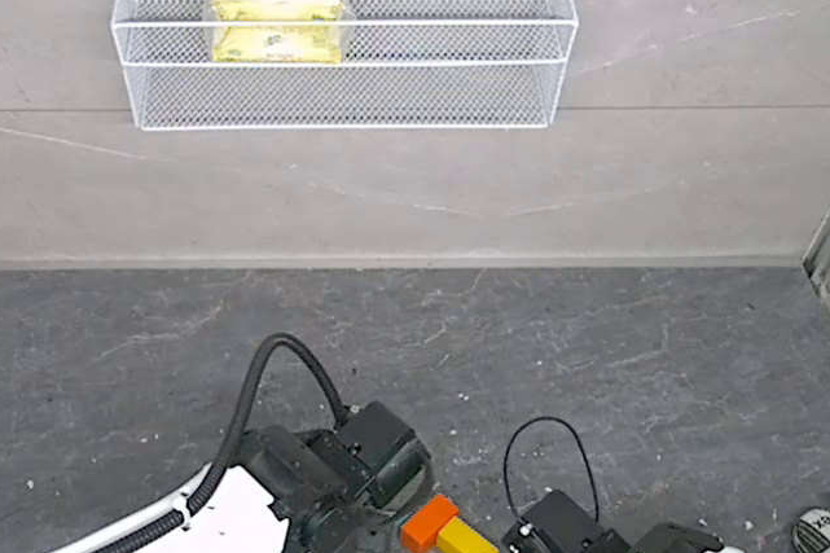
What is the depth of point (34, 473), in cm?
104.0
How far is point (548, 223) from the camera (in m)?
1.220
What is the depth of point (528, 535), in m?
0.707
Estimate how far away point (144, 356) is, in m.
1.142
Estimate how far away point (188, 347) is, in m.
1.155
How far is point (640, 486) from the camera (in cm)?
102.5
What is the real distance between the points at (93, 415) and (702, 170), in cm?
79.1
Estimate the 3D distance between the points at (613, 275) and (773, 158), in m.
0.234
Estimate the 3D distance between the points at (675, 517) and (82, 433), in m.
0.656
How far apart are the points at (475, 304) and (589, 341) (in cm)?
14.7
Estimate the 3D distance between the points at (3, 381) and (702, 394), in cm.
82.6
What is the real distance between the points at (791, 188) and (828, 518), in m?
0.442
